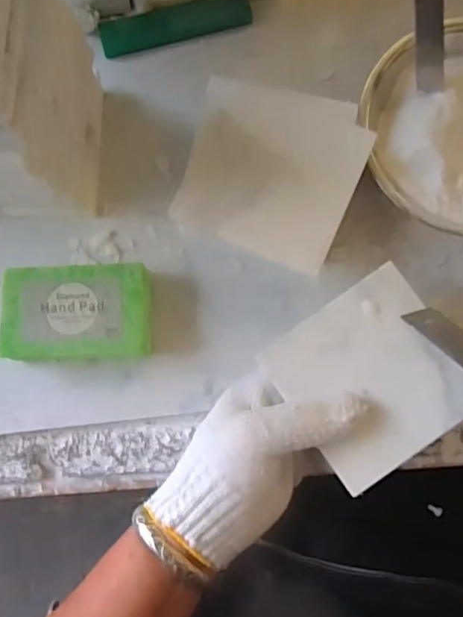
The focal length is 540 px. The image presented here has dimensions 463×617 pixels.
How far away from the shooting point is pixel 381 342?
0.318m

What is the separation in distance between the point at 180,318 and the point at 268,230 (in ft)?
0.304

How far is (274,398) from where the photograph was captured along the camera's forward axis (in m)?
0.325

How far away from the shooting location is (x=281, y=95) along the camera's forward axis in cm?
34.6

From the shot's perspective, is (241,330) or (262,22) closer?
(241,330)

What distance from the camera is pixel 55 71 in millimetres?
305

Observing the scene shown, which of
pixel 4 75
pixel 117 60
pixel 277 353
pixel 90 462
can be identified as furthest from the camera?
pixel 117 60

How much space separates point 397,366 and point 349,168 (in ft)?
0.414

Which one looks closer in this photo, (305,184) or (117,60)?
(305,184)

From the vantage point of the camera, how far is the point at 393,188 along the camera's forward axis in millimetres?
347

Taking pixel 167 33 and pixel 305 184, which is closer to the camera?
pixel 305 184

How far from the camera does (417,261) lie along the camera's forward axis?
0.376 meters

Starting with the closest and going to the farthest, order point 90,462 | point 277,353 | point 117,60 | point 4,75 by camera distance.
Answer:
1. point 4,75
2. point 277,353
3. point 90,462
4. point 117,60

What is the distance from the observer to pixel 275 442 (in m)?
0.291

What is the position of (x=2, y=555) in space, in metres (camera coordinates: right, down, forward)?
(-0.482, 0.519, 1.119)

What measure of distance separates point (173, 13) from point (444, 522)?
492mm

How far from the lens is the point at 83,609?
0.286 meters

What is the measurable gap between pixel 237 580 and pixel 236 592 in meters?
0.011

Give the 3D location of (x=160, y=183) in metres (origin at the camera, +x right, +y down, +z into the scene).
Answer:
(-0.051, -0.090, 0.390)

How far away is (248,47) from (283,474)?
310 mm

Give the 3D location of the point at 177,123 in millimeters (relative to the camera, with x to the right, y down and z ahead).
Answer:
(-40, -136, 398)

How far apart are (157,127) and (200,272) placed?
0.115 m

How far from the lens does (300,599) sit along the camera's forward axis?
43.4 centimetres
